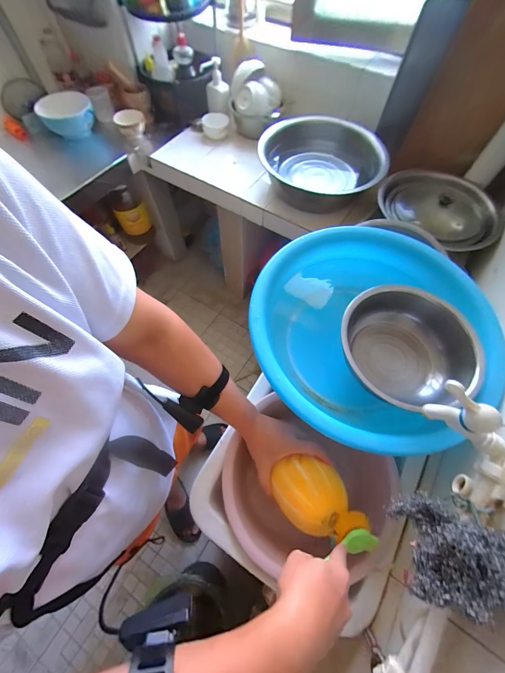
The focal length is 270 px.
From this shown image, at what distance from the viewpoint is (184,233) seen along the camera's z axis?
150.6cm

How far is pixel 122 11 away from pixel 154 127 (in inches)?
11.24

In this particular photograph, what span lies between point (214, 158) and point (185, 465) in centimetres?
132.6

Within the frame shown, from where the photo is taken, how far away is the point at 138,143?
101.3cm

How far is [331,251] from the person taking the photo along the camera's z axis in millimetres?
573

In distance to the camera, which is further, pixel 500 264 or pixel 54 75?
pixel 54 75

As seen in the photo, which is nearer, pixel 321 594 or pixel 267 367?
pixel 321 594

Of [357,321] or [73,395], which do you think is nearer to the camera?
[73,395]

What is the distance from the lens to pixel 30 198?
0.682 ft

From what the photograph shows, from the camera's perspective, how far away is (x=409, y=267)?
1.817 feet

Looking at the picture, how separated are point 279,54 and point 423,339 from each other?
115.4cm

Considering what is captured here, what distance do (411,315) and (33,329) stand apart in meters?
0.523

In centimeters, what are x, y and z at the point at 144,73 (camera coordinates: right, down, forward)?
(-38.1, -93.3, 95.0)

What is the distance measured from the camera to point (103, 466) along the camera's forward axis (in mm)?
283

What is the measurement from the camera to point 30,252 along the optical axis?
0.197 m

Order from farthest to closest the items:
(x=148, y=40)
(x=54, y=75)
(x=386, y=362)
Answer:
(x=54, y=75)
(x=148, y=40)
(x=386, y=362)

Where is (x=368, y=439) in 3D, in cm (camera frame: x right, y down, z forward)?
(16.7, 14.8, 38.5)

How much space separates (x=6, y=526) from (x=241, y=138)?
123.7cm

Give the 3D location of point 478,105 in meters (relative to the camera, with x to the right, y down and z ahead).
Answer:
(0.758, -0.775, 0.901)

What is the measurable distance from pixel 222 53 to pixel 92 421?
54.18 inches

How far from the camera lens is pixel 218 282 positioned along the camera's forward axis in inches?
62.02

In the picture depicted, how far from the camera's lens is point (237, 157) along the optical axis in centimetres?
101.6

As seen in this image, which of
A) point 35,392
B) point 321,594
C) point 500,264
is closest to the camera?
point 35,392
